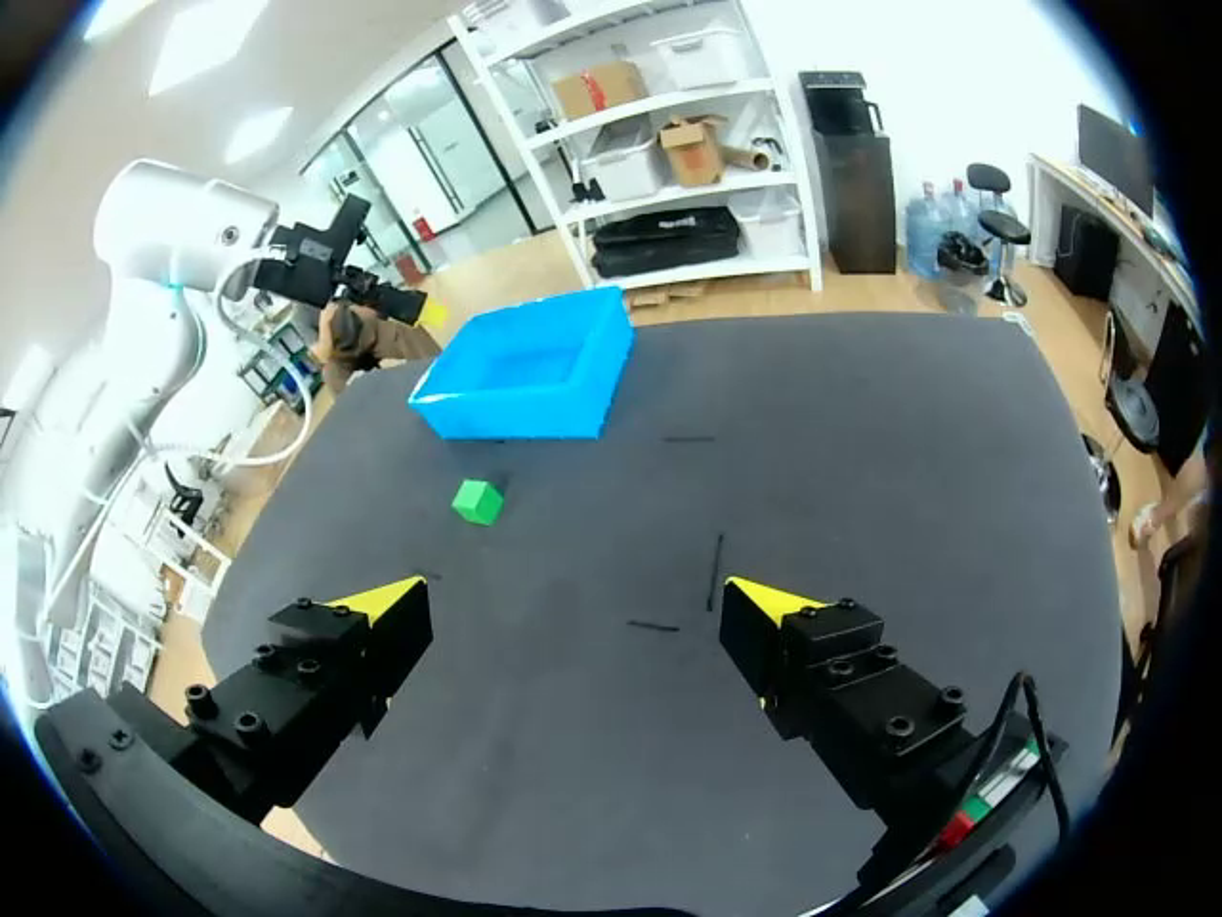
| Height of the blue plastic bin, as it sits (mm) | 72 |
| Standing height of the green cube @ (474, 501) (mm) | 27 |
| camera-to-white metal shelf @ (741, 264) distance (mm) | 1579 |
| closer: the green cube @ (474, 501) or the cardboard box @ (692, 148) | green cube |
